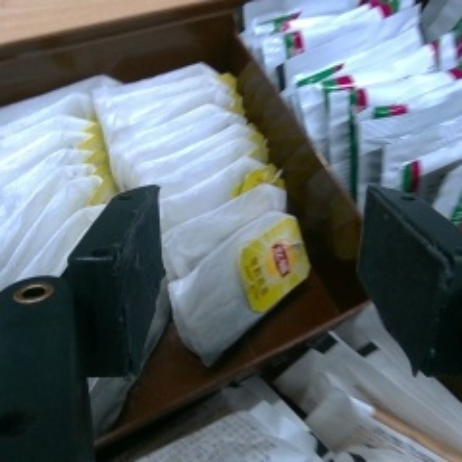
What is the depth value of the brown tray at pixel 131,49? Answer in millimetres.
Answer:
162 millimetres.
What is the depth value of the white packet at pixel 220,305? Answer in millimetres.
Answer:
144 millimetres.
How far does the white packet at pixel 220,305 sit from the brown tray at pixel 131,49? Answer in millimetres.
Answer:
104 millimetres.
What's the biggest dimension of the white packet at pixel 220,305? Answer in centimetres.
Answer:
6.0 centimetres.
